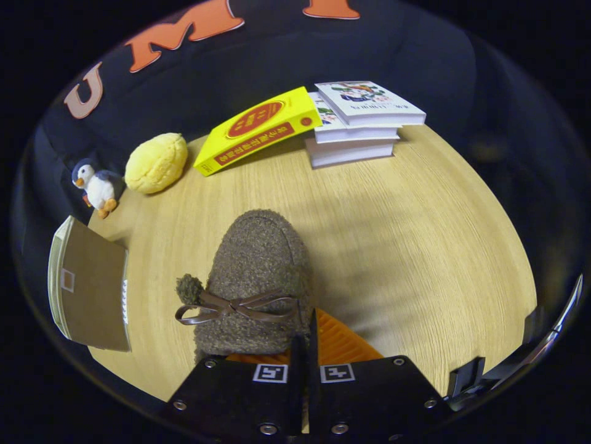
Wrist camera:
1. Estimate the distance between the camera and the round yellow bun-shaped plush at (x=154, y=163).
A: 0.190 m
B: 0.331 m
B
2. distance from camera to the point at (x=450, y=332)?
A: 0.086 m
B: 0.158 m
B
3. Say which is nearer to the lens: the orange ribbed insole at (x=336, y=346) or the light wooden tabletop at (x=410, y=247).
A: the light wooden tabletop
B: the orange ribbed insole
B
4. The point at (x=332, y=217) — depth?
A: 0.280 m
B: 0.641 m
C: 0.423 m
A
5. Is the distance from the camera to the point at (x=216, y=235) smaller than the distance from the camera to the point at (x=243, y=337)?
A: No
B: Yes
A
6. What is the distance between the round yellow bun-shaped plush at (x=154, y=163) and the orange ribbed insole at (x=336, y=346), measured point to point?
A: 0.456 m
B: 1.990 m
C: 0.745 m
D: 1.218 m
A
